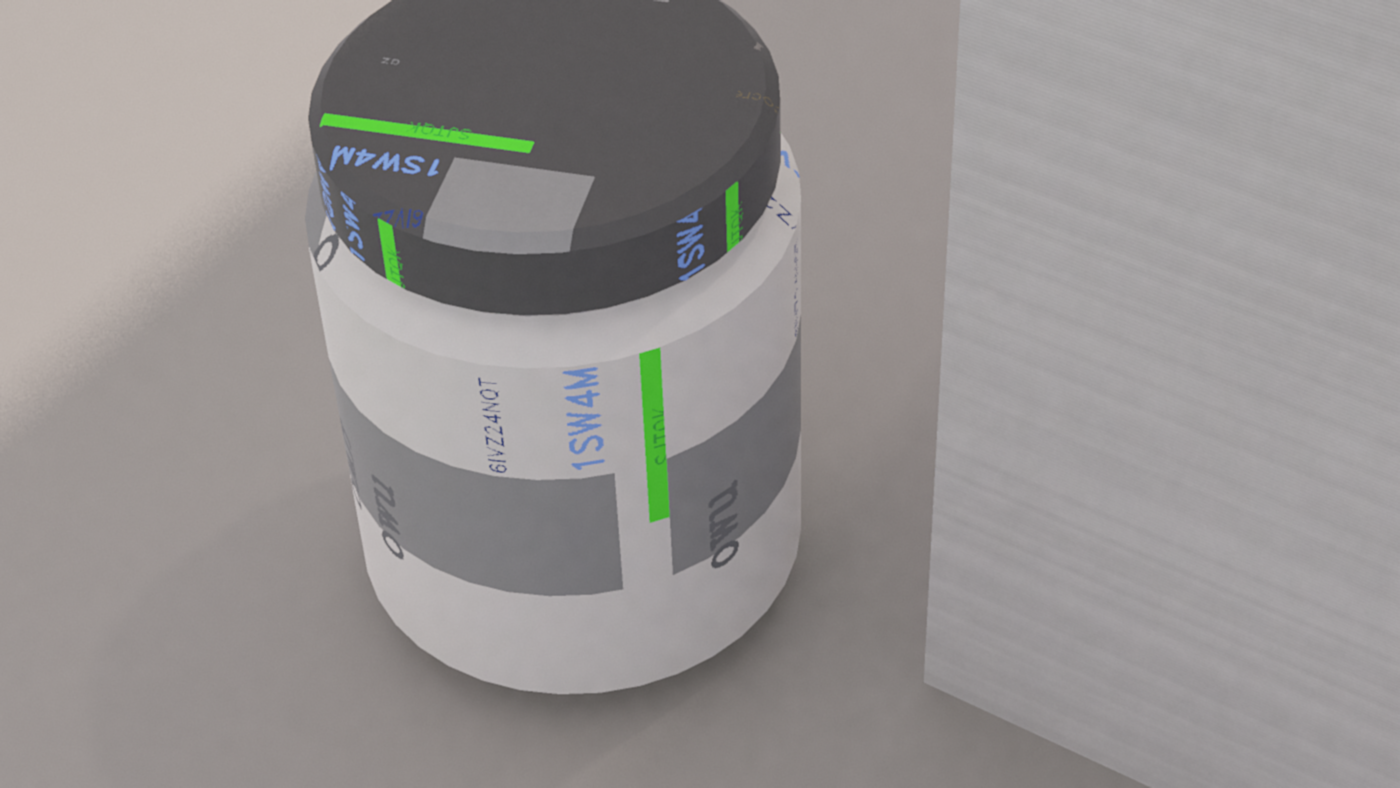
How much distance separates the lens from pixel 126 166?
19.53 inches

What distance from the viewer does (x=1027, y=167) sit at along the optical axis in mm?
320

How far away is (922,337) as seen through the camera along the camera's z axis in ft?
1.496

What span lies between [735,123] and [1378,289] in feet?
0.301

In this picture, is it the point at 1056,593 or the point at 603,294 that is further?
the point at 1056,593

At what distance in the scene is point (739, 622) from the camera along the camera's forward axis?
1.306 ft

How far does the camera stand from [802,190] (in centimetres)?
48.5

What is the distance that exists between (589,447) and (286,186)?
0.157 meters

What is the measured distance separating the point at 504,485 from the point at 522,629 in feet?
0.104

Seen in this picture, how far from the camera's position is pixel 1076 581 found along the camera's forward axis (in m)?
0.365

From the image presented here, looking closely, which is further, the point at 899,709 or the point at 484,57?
the point at 899,709

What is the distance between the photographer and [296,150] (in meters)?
0.498

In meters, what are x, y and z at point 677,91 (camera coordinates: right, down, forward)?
(-0.003, -0.042, 0.353)

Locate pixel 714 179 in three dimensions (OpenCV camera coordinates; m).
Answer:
(0.002, -0.029, 0.341)

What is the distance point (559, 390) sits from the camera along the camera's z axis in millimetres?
347

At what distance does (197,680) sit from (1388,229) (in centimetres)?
20.4

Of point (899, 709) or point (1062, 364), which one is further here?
point (899, 709)
